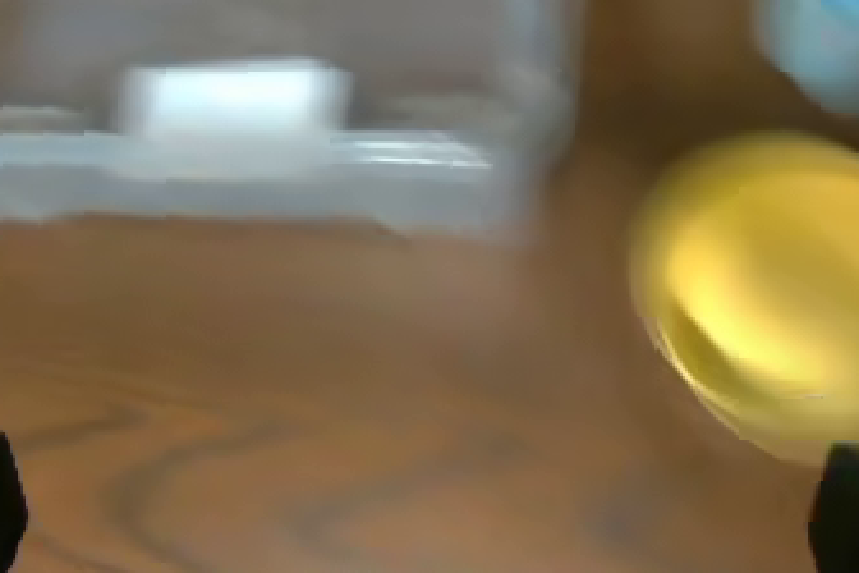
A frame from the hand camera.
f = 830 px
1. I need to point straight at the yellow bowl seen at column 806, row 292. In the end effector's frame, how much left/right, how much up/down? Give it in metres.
Move 0.174 metres right and 0.115 metres down.
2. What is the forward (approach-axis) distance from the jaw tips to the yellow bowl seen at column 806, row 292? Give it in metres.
Approx. 0.242 metres.
